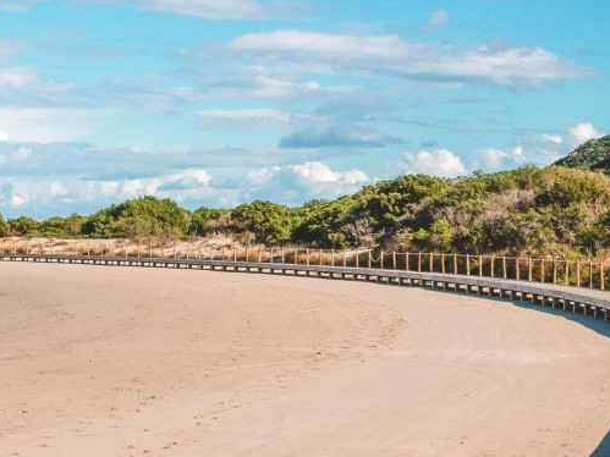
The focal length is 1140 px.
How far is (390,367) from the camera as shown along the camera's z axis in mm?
17497

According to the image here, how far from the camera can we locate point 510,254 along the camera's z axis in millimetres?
38990

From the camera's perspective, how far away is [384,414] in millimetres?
13360

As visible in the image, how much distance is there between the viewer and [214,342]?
20988 millimetres

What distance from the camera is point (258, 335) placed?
73.0 ft

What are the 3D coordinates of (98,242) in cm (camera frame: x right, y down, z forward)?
(-1189, 82, 6484)

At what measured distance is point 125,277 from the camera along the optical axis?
42655 millimetres

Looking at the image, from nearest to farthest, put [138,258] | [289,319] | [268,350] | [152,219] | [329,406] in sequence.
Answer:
1. [329,406]
2. [268,350]
3. [289,319]
4. [138,258]
5. [152,219]

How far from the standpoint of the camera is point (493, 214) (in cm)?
4126

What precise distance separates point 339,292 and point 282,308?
5518 mm

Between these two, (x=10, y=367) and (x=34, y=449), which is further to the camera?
(x=10, y=367)

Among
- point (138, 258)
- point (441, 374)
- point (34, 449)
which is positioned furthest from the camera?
point (138, 258)

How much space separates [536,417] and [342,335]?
29.4 ft

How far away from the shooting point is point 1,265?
174 feet

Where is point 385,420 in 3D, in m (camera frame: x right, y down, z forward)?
(0.92, 2.21, 12.98)

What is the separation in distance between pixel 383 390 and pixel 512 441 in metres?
3.44

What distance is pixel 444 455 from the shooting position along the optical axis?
11.2m

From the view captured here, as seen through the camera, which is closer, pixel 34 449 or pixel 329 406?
pixel 34 449

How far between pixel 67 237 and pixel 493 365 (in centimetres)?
5982

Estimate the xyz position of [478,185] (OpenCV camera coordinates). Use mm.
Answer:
(7104, -1760, 47144)

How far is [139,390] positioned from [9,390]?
69.7 inches

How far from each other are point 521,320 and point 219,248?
34.7m

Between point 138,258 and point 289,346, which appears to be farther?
point 138,258
